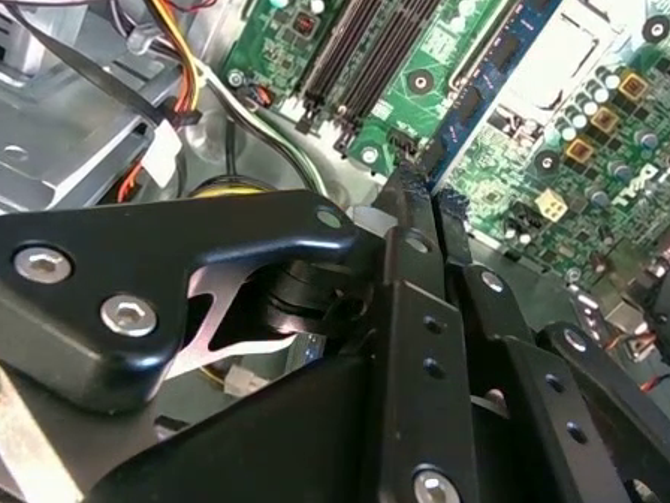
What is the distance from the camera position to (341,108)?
27.5 cm

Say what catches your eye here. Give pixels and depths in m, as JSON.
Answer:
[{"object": "ram", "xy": [513, 42], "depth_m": 0.174}]

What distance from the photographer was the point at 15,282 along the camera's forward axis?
72mm

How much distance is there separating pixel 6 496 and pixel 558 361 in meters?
0.188

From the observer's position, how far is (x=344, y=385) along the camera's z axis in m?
0.082

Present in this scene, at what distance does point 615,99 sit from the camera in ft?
0.870

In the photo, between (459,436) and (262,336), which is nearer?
(459,436)

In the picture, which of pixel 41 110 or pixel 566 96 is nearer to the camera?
pixel 41 110

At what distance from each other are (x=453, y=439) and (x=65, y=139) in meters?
0.159

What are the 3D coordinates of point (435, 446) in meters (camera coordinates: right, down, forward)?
(0.012, 0.023, 0.069)

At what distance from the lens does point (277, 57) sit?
270 millimetres

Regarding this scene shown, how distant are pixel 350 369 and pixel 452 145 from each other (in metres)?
0.101

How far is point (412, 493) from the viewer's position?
0.202 ft

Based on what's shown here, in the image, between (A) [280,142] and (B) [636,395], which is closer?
(B) [636,395]

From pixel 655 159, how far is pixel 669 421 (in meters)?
0.217

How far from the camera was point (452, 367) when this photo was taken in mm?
85

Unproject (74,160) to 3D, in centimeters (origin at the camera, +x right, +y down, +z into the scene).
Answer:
(-7.6, -2.7, 17.8)

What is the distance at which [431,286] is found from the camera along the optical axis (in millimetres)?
111
